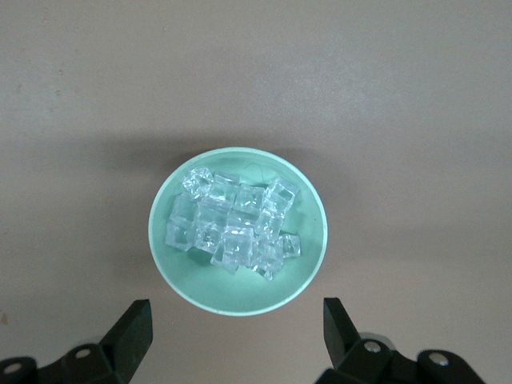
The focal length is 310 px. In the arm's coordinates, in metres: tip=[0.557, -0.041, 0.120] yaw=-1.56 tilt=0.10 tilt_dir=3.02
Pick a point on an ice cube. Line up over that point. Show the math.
Ice cube: pixel (198, 180)
Going straight down, the gripper lands at: (245, 238)
Gap right in the image ≈ -0.036 m
Gap up in the image ≈ 0.051 m
Image right, in the arm's axes = (cos(yaw), sin(yaw)) = (cos(-1.56), sin(-1.56)) = (0.011, -1.000)
Image up, in the arm's axes = (-sin(yaw), cos(yaw)) = (1.000, 0.011)
Move = gap right × image right + gap up × image up = -0.036 × (0.011, -1.000) + 0.051 × (1.000, 0.011) = (0.051, 0.037) m
Target = tip + move = (0.557, -0.041) + (0.051, 0.037) = (0.608, -0.004) m
Length of the move = √(0.051² + 0.037²) = 0.063 m
Lined up to begin with (within 0.02 m)? 0.063 ≥ 0.02, so no
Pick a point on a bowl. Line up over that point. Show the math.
Bowl: pixel (242, 294)
Going straight down, the gripper lands at: (245, 238)
Gap right in the image ≈ -0.004 m
Gap up in the image ≈ -0.049 m
Image right, in the arm's axes = (cos(yaw), sin(yaw)) = (cos(-1.56), sin(-1.56)) = (0.011, -1.000)
Image up, in the arm's axes = (-sin(yaw), cos(yaw)) = (1.000, 0.011)
Move = gap right × image right + gap up × image up = -0.004 × (0.011, -1.000) + (-0.049) × (1.000, 0.011) = (-0.049, 0.003) m
Target = tip + move = (0.557, -0.041) + (-0.049, 0.003) = (0.508, -0.038) m
Length of the move = √((-0.049)² + 0.003²) = 0.049 m
Lined up to begin with (within 0.02 m)? 0.049 ≥ 0.02, so no
